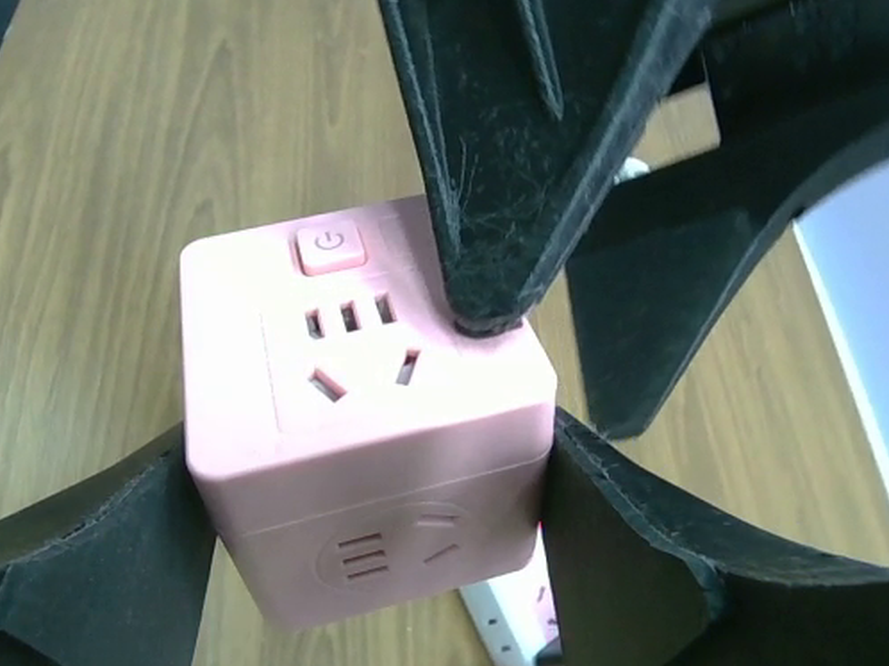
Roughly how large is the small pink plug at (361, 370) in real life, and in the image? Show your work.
Actual span ≈ 8.0 cm
Edges: (331, 215), (407, 598)
Apparent span = sqrt((407 - 331)^2 + (598 - 215)^2) = 390 px
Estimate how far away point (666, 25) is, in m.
0.10
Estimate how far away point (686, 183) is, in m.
0.19
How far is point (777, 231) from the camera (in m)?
0.18
